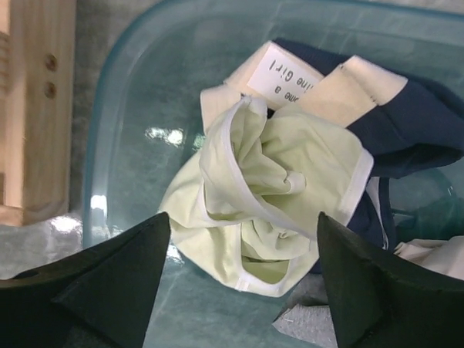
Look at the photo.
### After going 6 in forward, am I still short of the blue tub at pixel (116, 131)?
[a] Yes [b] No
[b] No

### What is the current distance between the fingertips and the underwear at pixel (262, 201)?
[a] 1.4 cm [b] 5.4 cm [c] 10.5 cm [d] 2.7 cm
[a] 1.4 cm

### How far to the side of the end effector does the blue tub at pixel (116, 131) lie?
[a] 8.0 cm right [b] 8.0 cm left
[b] 8.0 cm left

